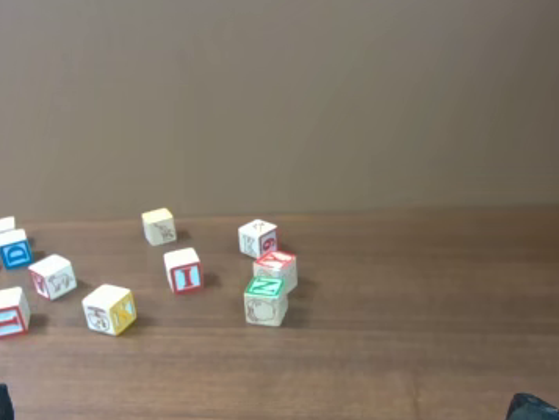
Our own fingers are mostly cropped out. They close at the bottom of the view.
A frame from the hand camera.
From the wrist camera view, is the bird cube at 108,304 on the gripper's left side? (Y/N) Y
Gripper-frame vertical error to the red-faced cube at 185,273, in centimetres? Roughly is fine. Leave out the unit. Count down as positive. 16
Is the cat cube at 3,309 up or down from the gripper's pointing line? down
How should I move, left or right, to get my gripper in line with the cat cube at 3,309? left
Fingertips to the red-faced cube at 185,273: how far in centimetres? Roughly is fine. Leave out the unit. 39
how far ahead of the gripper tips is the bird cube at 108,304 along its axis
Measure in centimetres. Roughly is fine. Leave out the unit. 29
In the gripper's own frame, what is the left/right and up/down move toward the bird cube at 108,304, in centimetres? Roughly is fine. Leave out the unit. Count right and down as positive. -13, 16
